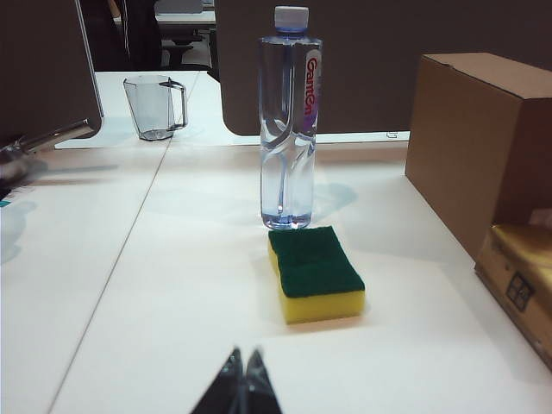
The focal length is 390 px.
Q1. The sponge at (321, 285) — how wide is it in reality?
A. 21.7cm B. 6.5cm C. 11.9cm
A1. B

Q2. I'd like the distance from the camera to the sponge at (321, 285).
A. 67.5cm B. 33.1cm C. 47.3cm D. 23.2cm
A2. B

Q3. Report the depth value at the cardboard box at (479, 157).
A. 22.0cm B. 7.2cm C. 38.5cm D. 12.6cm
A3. C

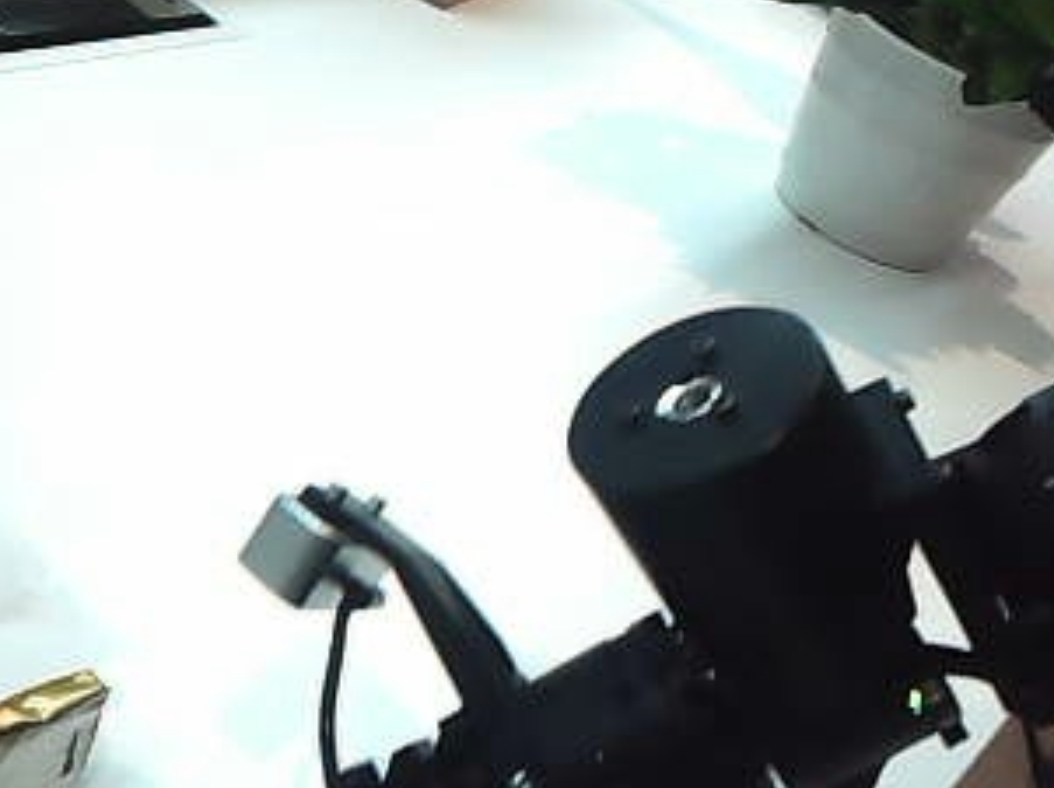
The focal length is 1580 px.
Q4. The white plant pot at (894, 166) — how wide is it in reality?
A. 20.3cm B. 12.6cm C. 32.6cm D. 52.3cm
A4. B

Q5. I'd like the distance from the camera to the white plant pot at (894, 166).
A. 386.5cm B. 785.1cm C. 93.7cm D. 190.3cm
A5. C

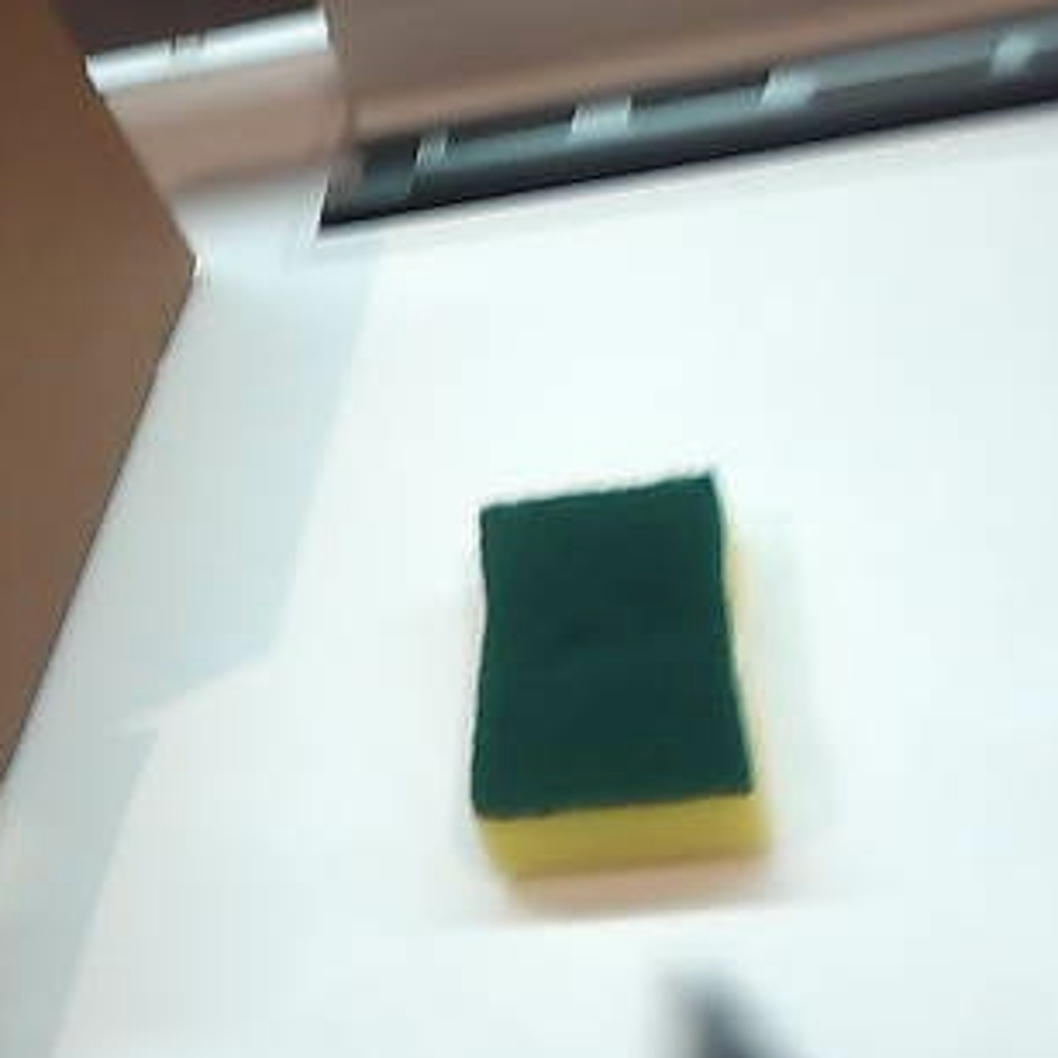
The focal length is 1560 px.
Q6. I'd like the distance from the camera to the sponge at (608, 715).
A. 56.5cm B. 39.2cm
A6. B

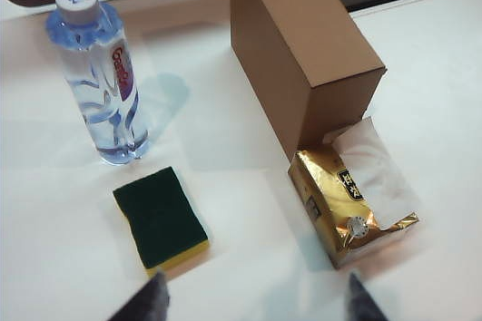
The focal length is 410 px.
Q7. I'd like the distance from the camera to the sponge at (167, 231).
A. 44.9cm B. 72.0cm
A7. A

